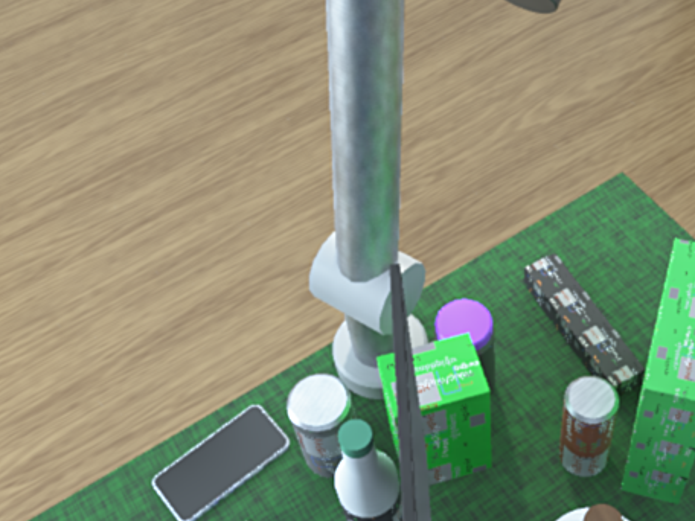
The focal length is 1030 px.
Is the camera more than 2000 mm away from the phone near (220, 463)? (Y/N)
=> N
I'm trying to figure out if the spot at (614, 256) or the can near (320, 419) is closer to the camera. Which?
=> The can near (320, 419)
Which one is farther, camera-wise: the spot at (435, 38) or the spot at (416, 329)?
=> The spot at (435, 38)
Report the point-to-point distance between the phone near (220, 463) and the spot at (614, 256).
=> 537 mm
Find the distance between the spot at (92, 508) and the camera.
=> 1151 mm
